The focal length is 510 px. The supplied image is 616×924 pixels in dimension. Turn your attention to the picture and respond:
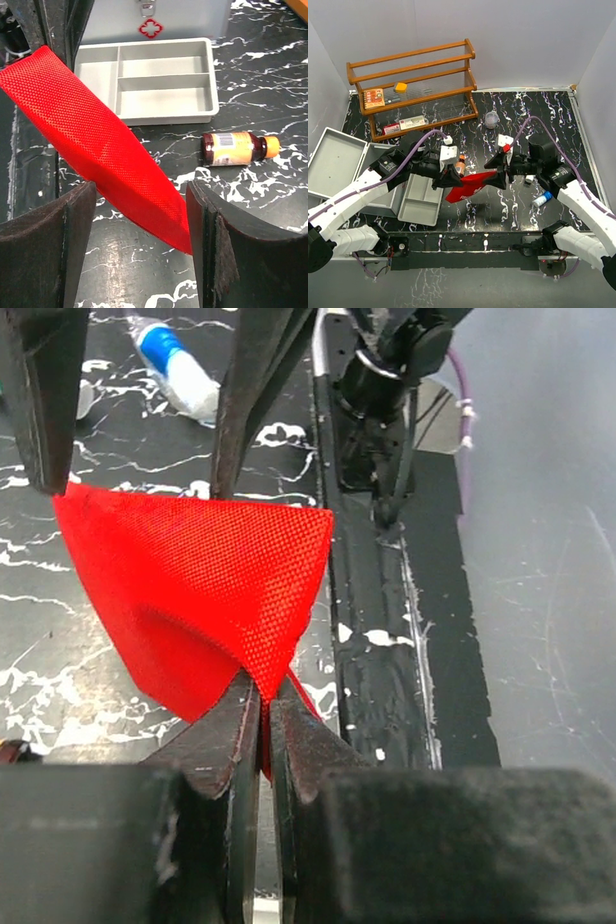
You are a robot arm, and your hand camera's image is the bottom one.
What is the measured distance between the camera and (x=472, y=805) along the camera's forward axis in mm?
33

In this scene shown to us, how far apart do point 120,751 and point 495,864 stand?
0.331 meters

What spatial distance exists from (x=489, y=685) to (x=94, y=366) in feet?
1.387

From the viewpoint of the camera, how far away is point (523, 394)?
0.532 m

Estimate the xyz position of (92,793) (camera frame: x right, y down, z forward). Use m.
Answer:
(-0.014, 0.012, 0.032)

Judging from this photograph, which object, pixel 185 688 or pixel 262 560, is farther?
pixel 185 688

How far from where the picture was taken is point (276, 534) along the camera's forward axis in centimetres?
11.6

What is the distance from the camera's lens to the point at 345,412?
450mm

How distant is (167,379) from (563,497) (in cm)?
38.2

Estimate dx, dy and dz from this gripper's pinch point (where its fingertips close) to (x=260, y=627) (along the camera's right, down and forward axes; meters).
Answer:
(0.002, -0.017, -0.035)

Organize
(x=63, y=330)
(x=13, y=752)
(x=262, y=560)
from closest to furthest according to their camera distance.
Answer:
(x=262, y=560), (x=63, y=330), (x=13, y=752)

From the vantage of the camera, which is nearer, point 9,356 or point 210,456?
point 9,356

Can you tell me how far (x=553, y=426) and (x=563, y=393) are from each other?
0.052m

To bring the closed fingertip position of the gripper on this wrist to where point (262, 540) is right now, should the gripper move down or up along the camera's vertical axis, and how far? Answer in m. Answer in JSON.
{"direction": "up", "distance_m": 0.038}

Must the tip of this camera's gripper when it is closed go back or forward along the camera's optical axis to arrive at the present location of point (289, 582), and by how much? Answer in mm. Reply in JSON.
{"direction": "back", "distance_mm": 36}

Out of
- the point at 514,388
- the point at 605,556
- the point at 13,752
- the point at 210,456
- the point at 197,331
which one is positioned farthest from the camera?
the point at 514,388

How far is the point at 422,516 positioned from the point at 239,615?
35.7 centimetres

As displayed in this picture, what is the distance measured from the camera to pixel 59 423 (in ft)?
0.519

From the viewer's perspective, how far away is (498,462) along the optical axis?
19.35 inches

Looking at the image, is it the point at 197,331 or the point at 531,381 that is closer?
the point at 197,331

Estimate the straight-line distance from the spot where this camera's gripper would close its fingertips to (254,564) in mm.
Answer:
44

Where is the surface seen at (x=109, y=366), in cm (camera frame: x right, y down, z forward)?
(-17.0, -21.5, 41.9)

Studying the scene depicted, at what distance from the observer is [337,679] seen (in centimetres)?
38.2

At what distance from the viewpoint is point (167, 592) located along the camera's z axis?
0.137m

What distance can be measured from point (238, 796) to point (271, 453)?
402 mm

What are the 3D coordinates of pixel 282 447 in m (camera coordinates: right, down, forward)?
(-0.022, -0.146, 0.435)

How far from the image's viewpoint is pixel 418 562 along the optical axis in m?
0.428
